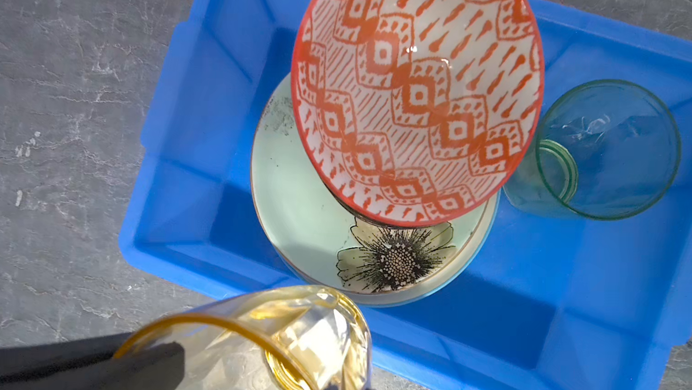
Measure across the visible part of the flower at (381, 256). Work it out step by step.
Real span ≈ 9.0 cm
Endpoints: (337, 255), (449, 258)
Apparent span = √((449 − 337)² + (258 − 255)²) = 112 px
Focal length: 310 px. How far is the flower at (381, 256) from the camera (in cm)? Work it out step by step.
Depth = focal length × real span ÷ apparent span = 310 × 9.0 ÷ 112 = 24.9 cm
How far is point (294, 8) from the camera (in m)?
0.273
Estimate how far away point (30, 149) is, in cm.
34.1
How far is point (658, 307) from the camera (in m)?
0.191
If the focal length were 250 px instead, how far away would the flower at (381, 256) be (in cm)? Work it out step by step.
Depth = focal length × real span ÷ apparent span = 250 × 9.0 ÷ 112 = 20.1 cm
